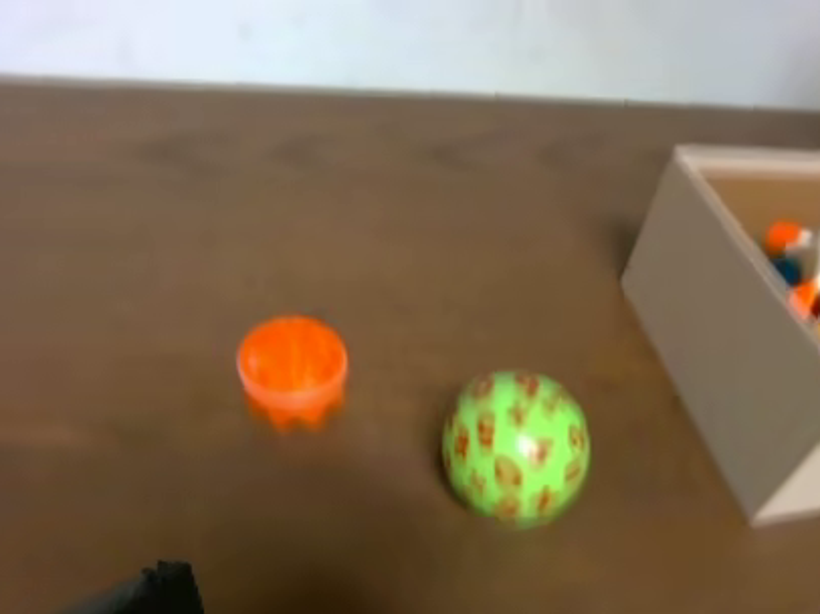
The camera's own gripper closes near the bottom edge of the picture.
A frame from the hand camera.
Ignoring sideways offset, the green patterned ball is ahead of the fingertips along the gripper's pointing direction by 15.3 cm.
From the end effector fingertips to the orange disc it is 24.6 cm.
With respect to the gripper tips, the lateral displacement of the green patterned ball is 0.7 cm to the right.
